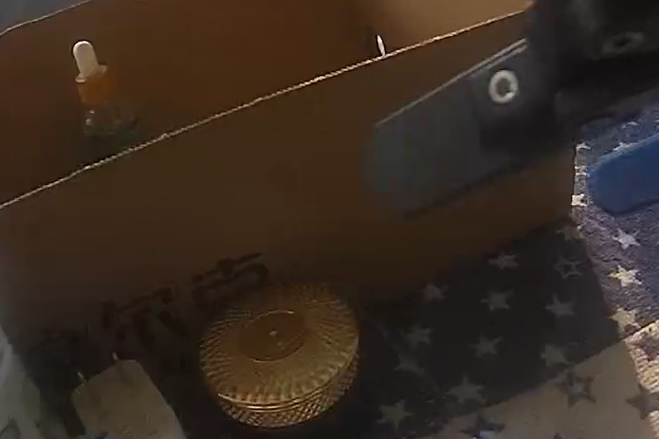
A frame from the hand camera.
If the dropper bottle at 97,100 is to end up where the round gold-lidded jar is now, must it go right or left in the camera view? right
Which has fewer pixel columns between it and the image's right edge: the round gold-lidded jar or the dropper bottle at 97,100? the round gold-lidded jar
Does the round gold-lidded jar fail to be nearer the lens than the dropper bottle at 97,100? no
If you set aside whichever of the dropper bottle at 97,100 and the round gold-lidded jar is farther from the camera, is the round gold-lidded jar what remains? yes
